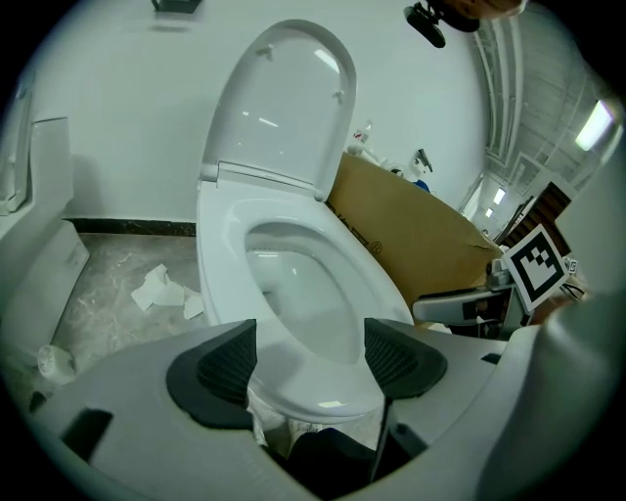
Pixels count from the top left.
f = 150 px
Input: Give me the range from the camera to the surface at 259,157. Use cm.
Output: 35.5 cm.
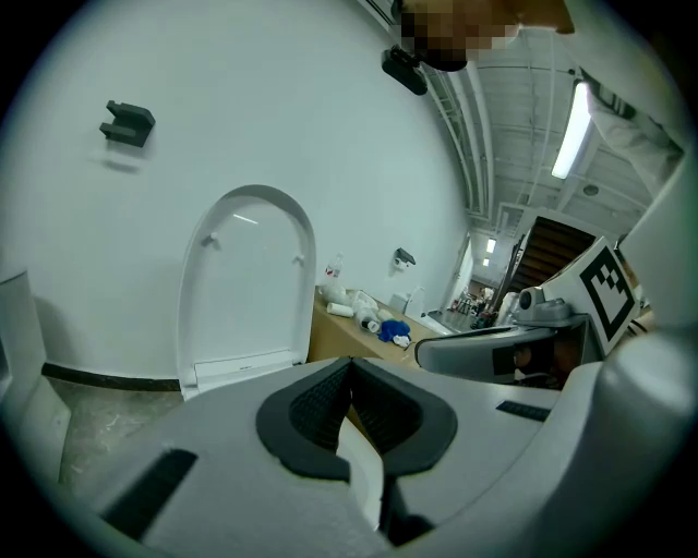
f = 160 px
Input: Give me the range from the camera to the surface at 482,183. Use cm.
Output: 197.5 cm.
